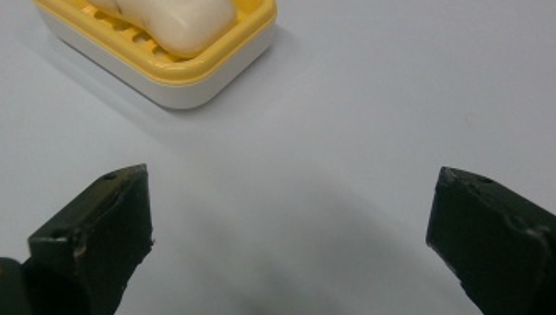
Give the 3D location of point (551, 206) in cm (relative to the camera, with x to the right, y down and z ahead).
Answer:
(14.3, 2.6, 19.7)

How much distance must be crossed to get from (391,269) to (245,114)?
0.366ft

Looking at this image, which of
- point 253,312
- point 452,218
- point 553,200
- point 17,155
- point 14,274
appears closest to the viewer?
point 14,274

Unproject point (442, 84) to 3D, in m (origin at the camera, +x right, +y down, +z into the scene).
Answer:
(0.105, -0.046, 0.237)

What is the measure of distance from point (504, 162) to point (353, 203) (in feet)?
0.309

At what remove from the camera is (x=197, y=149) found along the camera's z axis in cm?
19.0

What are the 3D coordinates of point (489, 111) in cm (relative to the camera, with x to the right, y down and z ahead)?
(12.9, -2.8, 22.9)

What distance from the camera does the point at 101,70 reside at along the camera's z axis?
212mm

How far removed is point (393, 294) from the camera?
0.530 feet

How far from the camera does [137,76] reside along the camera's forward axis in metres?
0.181

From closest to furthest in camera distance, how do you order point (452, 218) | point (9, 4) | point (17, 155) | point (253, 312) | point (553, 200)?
point (452, 218) < point (253, 312) < point (17, 155) < point (553, 200) < point (9, 4)

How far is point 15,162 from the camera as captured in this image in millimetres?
173

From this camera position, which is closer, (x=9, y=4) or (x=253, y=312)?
(x=253, y=312)

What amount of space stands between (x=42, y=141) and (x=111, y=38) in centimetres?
6.6

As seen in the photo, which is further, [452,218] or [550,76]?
[550,76]

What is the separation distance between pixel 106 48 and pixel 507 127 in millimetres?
233

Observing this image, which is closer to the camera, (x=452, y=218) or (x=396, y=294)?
(x=452, y=218)

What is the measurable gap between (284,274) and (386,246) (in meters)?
0.052

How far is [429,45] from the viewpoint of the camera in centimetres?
25.7

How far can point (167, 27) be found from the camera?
0.186m

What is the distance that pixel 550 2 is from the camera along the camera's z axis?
0.301 metres

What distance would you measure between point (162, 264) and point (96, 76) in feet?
0.409

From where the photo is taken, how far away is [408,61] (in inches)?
9.68
